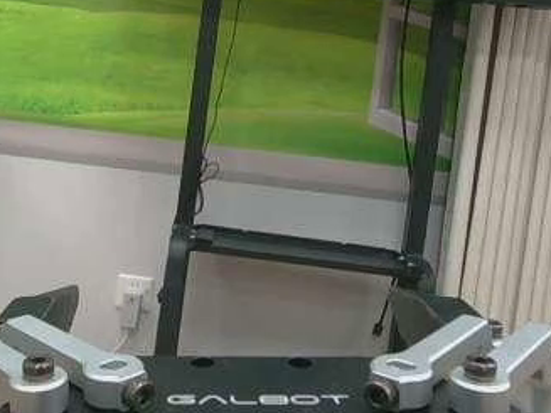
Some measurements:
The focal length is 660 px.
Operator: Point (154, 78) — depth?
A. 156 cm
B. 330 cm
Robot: A
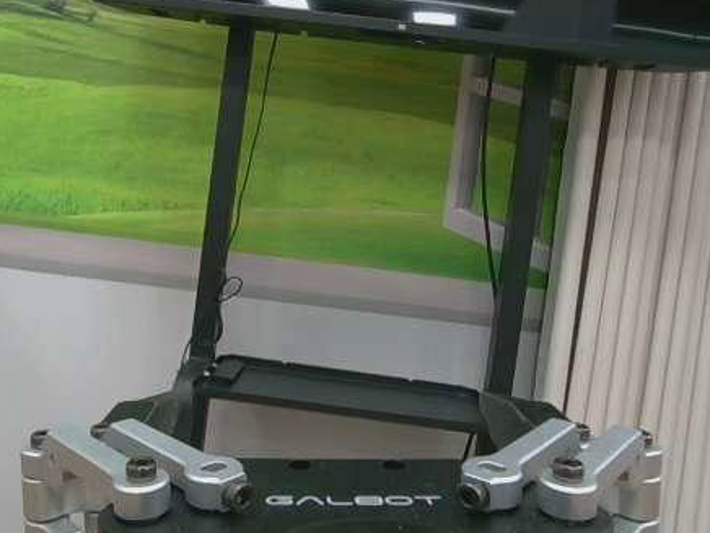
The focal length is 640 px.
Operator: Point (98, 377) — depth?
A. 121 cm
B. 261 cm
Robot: A
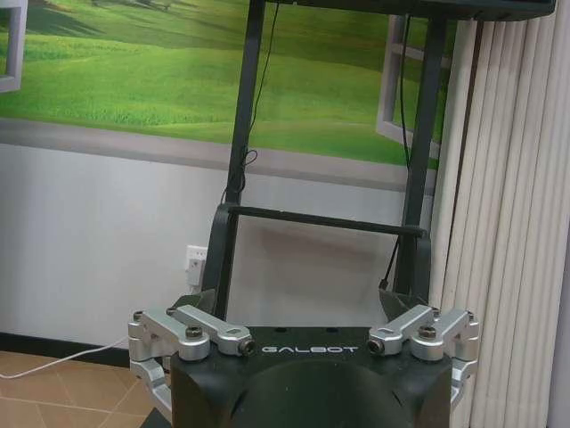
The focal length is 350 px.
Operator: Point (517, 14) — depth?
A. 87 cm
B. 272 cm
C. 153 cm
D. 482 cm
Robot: A
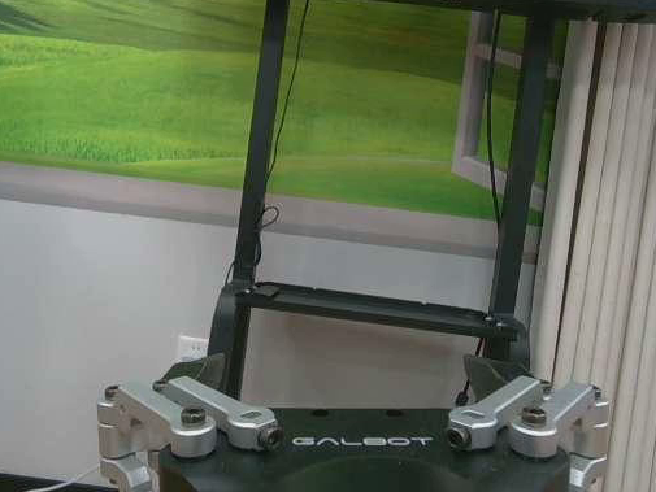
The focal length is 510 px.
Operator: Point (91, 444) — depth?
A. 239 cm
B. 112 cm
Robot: B
